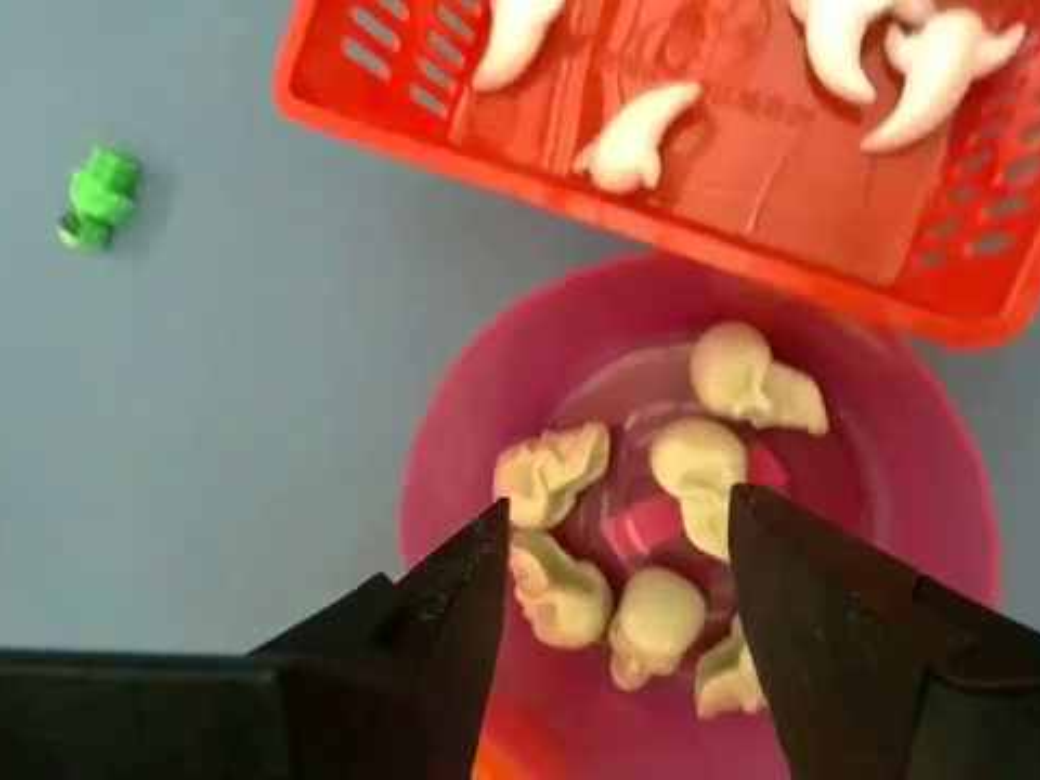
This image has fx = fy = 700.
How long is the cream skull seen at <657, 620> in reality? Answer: 3.2 cm.
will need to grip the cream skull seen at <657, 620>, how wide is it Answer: 1.9 cm.
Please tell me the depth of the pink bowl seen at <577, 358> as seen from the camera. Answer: 18.5 cm.
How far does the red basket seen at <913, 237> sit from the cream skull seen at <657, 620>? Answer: 11.1 cm.
